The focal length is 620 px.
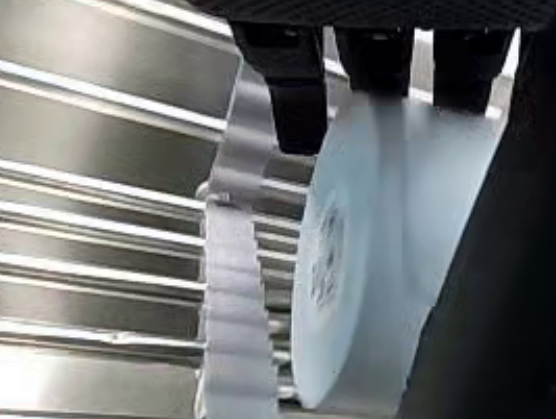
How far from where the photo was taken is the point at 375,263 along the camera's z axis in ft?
0.371

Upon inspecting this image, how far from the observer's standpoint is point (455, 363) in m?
0.066

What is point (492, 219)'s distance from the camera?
61mm

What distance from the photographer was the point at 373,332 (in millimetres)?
112

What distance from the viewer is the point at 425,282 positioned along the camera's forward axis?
11.0 centimetres

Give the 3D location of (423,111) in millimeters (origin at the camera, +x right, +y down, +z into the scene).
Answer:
(31, -21, 130)

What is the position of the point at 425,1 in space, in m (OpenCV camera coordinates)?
(0.016, -0.023, 0.066)

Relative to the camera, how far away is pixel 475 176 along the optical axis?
118mm

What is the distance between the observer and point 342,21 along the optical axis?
0.079m

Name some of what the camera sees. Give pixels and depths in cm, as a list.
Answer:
- cup [359,280]: 11.6 cm

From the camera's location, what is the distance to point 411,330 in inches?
4.35
